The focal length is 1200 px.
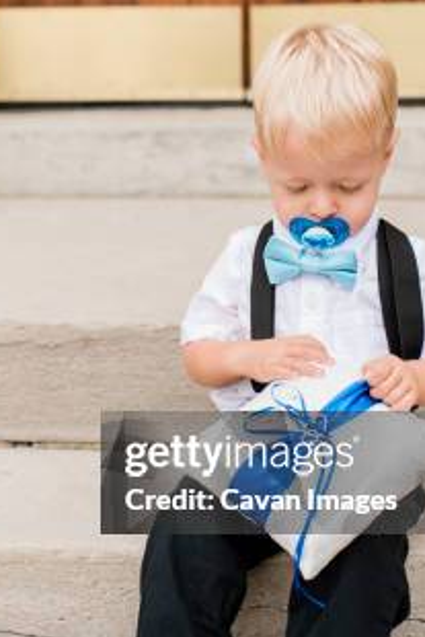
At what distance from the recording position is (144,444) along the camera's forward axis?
74.6 inches

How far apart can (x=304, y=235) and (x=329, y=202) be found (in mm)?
52

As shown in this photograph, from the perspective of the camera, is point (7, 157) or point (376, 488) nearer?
point (376, 488)

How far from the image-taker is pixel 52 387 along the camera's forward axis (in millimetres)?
2067

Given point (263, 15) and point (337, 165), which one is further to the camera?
point (263, 15)

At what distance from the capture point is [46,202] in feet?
10.7

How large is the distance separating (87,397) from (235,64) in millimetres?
1864

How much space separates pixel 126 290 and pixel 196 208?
927 mm

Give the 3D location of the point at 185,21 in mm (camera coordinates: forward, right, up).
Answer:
(3660, -82, 917)

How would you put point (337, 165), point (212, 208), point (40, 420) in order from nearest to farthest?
point (337, 165) → point (40, 420) → point (212, 208)

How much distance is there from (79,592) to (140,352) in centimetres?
48

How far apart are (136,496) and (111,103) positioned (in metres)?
2.16

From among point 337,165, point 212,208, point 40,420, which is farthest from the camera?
point 212,208

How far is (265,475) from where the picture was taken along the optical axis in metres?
1.52

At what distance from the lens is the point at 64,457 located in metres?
2.03

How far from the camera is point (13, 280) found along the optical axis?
2324 mm

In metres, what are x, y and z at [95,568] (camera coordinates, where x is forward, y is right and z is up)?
(1.69, -0.16, -0.35)

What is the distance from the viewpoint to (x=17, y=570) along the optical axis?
170 centimetres

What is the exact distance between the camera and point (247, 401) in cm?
165

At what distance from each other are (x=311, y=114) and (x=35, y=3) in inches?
95.2

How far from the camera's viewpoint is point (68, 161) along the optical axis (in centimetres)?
332

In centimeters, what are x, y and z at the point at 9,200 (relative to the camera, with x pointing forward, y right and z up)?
(330, -56, 33)

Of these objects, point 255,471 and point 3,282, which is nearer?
point 255,471
